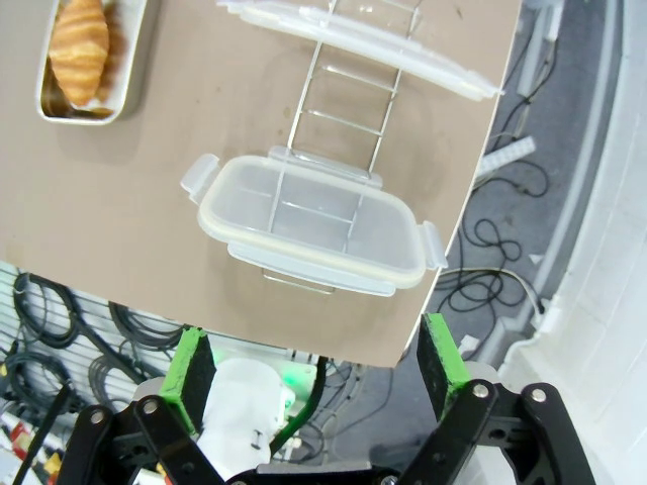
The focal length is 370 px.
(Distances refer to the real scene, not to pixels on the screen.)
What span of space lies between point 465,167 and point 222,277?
313 millimetres

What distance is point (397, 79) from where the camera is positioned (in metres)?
0.358

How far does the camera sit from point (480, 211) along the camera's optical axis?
1337mm

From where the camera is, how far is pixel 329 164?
15.19 inches

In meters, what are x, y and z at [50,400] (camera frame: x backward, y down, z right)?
(-0.665, 0.367, -0.665)

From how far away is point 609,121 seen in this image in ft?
3.749

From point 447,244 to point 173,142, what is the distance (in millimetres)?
339

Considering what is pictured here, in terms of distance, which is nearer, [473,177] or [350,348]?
[473,177]

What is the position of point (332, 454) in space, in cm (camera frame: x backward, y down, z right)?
(-174.9, 108.1, 4.6)

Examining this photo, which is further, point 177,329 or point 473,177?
point 177,329

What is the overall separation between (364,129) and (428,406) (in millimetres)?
1605

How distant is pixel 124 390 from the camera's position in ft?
2.199

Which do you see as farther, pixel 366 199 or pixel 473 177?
pixel 473 177

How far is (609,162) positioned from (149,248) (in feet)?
5.246

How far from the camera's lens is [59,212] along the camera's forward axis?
402 mm

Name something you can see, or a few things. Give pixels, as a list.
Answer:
- clear lid (308,223)

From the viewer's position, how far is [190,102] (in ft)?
1.194

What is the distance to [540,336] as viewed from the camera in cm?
140.8
